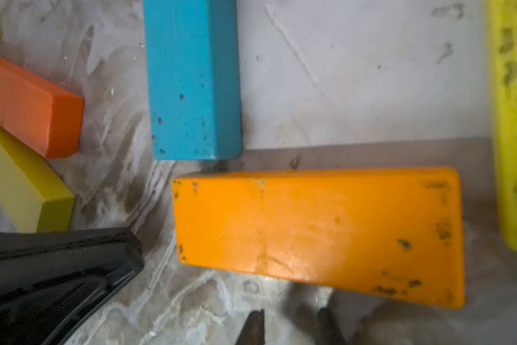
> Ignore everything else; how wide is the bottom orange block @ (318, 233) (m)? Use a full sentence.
For the bottom orange block @ (318, 233), the width is 0.028 m.
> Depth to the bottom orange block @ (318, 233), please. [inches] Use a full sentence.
Looking through the camera, the bottom orange block @ (318, 233) is about 3.1 in away.
